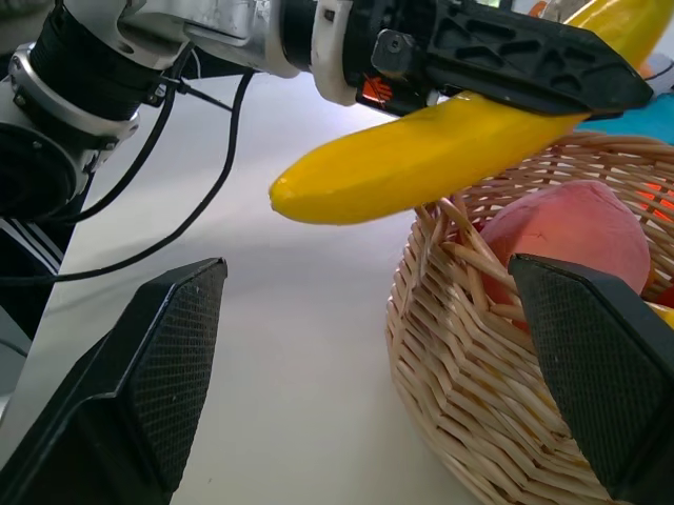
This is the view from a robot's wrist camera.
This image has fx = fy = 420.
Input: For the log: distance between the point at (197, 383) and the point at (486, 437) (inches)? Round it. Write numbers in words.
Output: five inches
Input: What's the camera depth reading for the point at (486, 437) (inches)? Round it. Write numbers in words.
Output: six inches
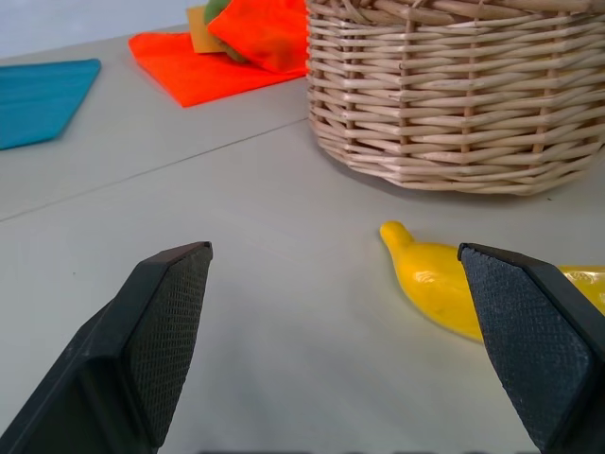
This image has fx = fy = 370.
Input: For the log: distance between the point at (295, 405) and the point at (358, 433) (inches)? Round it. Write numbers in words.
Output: one inch
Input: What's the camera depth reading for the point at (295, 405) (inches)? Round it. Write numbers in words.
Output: five inches
